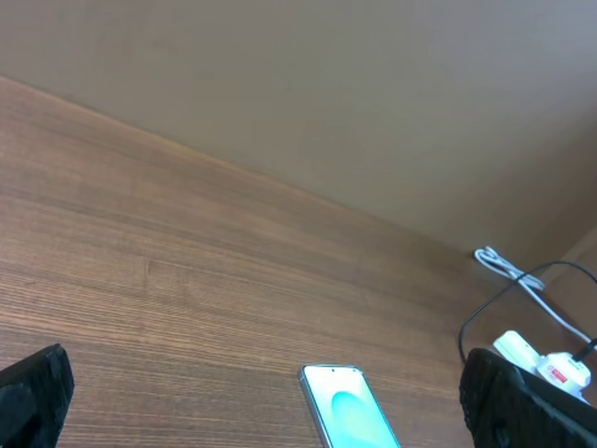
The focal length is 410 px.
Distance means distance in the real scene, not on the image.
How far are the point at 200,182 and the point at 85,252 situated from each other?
0.224 metres

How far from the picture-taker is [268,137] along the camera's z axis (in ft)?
2.077

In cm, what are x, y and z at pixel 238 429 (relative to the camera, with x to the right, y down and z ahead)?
(-4.2, 14.3, 27.6)

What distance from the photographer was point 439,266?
0.760m

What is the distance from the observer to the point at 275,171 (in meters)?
0.672

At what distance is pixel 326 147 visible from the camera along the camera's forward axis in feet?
2.197

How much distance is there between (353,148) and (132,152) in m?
0.356

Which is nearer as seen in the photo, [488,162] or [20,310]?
[20,310]

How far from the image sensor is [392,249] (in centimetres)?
70.2

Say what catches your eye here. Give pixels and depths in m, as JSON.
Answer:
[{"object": "phone", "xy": [346, 408], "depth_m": 0.335}]

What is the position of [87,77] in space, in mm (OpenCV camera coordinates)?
(-278, -193, 513)

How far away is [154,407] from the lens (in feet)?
0.839

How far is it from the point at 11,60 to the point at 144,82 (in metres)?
0.160

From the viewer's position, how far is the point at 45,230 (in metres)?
0.324

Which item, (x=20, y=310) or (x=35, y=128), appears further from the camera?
(x=35, y=128)

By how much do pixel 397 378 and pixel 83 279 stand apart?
1.028ft

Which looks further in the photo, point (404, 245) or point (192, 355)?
point (404, 245)

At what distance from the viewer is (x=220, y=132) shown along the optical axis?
60.7 cm
